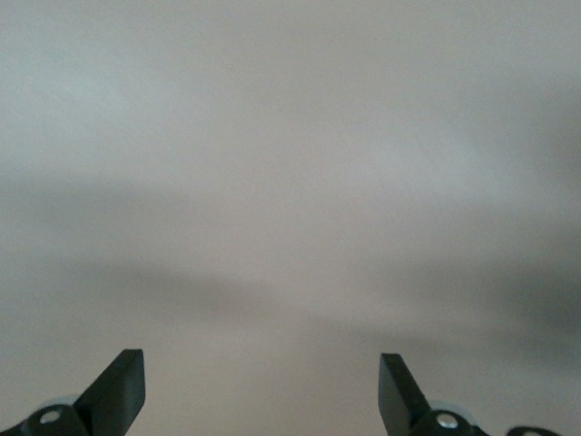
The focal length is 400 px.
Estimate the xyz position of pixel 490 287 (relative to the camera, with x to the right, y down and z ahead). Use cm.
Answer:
(16.1, 5.6, 32.0)

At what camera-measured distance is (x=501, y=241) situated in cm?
31.6

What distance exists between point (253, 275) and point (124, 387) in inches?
7.43

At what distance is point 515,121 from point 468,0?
0.318 ft

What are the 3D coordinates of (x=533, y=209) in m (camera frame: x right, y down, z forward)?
(0.191, -0.006, 0.313)

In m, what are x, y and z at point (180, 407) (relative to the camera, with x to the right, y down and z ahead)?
(-0.092, 0.159, 0.331)

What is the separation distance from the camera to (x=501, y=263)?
31.8cm

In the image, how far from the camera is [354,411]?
331mm

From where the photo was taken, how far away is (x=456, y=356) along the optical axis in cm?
32.6

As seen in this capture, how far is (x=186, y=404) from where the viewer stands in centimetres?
33.1

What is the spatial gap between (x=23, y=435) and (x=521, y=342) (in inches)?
13.58

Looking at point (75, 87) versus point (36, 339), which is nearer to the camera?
point (75, 87)

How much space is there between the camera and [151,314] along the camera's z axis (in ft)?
1.062

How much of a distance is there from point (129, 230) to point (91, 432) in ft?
0.728

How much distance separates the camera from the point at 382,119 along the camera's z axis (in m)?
0.307

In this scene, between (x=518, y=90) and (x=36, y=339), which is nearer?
(x=518, y=90)

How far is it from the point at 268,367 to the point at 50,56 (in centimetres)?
29.9

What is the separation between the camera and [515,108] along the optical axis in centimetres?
30.5

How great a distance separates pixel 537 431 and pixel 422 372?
9.66 inches

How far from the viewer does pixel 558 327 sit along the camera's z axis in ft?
1.060
